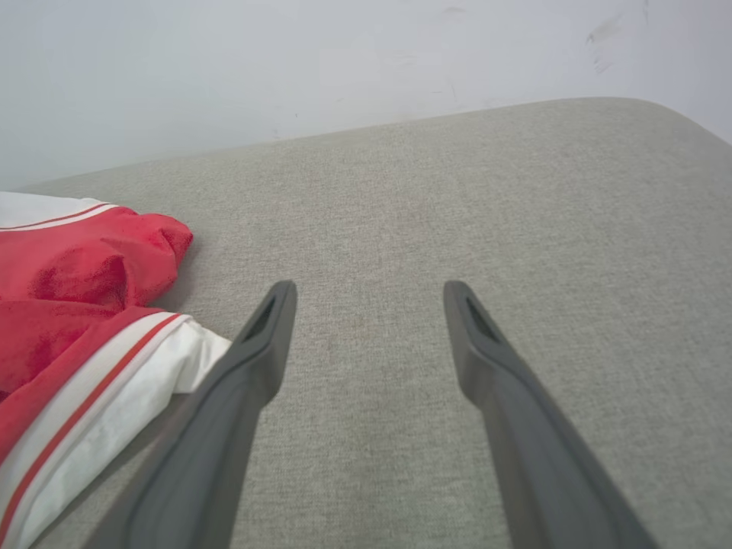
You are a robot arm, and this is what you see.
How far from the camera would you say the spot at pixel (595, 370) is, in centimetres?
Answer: 17.2
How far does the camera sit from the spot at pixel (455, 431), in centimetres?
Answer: 16.1
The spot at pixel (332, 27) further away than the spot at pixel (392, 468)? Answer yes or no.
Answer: yes
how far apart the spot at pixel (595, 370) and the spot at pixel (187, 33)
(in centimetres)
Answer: 58.7
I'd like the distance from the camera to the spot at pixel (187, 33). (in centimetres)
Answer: 48.0
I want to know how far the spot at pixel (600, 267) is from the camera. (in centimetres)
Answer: 21.4
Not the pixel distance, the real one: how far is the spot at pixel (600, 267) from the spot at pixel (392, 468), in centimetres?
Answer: 16.2
